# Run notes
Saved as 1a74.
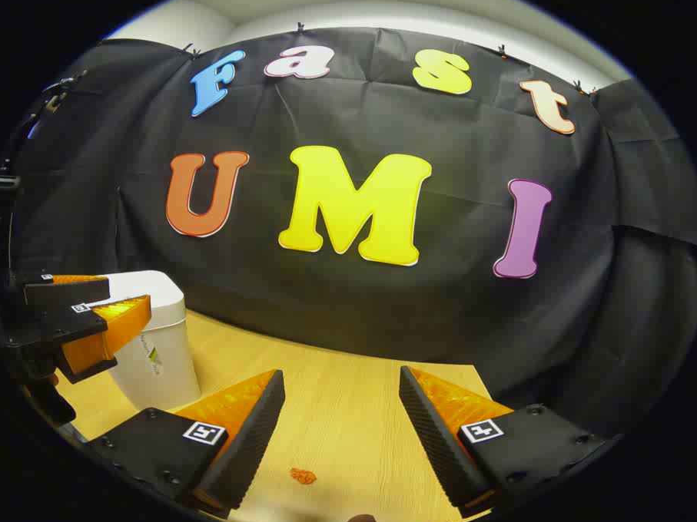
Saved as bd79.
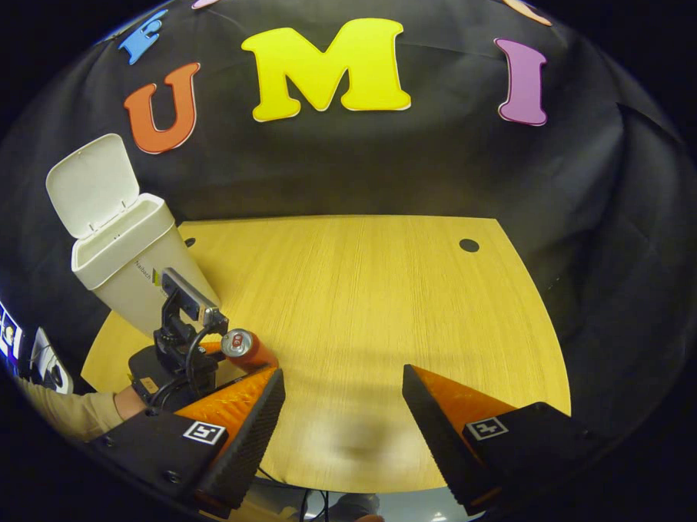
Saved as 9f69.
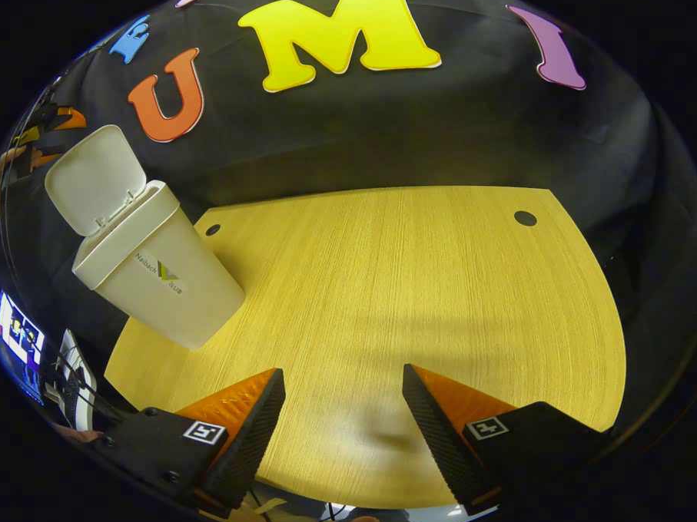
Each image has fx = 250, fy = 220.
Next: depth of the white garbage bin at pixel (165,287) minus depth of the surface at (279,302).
approximately -14.0 cm
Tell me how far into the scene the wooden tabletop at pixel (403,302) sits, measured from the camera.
approximately 38.9 cm
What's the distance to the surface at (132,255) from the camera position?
approximately 24.1 cm
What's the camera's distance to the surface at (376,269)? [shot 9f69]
approximately 45.2 cm
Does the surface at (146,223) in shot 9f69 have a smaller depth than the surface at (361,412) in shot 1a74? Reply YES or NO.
YES
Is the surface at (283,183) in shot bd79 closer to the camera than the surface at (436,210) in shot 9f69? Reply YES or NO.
NO
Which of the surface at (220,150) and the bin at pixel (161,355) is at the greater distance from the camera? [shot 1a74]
the surface at (220,150)
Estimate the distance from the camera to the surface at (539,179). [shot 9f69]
approximately 45.3 cm
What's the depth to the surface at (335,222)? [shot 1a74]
approximately 61.8 cm
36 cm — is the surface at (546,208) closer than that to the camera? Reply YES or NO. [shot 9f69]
NO
